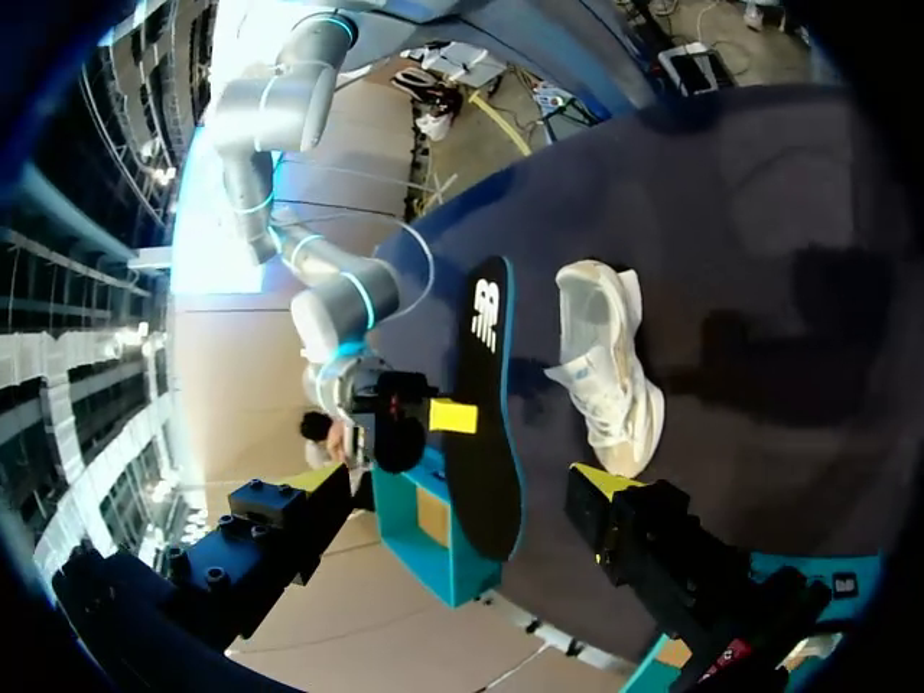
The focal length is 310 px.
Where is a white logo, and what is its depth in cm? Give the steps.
Location: (485, 292)
Edge pixels: (483, 342), (488, 281)
Span in pixels = sqrt((488 - 483)^2 + (342 - 281)^2) = 61 px
True span ≈ 4.9 cm
Distance from the camera = focal length * true span / span in pixels = 310 * 4.9 / 61 = 24.9 cm
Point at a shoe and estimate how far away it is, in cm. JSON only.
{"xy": [601, 374], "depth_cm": 28.8}
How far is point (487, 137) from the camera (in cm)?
165.7
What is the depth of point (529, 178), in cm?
50.2
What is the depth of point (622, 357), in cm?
29.2
